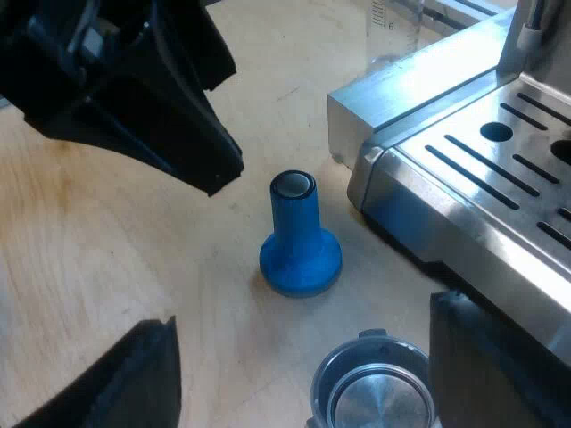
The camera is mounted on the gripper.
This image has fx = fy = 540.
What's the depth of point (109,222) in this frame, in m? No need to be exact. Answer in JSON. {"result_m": 0.38}
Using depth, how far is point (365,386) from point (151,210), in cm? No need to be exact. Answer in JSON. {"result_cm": 20}
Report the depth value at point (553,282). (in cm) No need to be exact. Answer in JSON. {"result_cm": 25}
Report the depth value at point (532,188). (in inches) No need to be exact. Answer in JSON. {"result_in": 11}
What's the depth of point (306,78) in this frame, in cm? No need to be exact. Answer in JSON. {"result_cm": 48}
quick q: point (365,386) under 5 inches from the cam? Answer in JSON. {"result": false}
